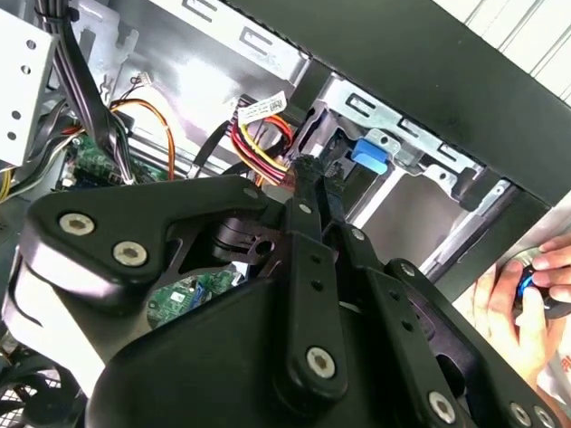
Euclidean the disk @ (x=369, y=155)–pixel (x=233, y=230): 7.9 cm
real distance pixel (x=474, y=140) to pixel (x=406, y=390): 11.5 cm
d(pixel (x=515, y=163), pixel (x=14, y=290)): 17.7 cm
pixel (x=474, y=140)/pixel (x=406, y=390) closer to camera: pixel (x=406, y=390)
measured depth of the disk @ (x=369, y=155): 16.0 cm
